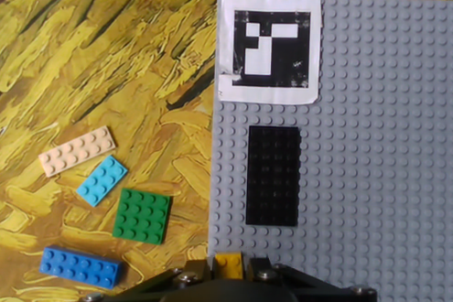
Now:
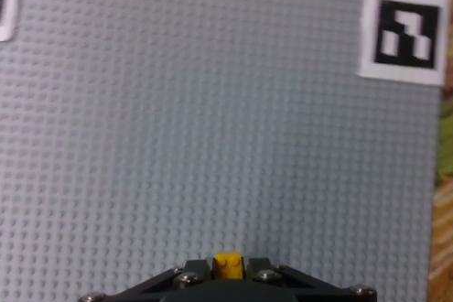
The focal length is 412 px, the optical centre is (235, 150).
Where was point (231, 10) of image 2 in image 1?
out of view
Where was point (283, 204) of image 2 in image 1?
out of view
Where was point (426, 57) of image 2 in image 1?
out of view
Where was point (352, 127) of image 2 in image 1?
out of view
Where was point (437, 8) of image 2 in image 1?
out of view
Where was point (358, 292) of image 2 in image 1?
on the gripper
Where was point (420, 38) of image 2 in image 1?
out of view
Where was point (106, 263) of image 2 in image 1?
out of view
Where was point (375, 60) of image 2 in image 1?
out of view
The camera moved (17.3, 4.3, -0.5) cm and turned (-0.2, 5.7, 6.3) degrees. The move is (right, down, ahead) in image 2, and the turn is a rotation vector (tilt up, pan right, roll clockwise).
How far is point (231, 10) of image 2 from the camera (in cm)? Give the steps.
Same point in image 1: out of view, so can't triangulate
Depth by eye ≈ 30.4 cm
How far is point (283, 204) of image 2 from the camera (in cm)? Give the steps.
Same point in image 1: out of view, so can't triangulate
Depth by eye ≈ 29.9 cm
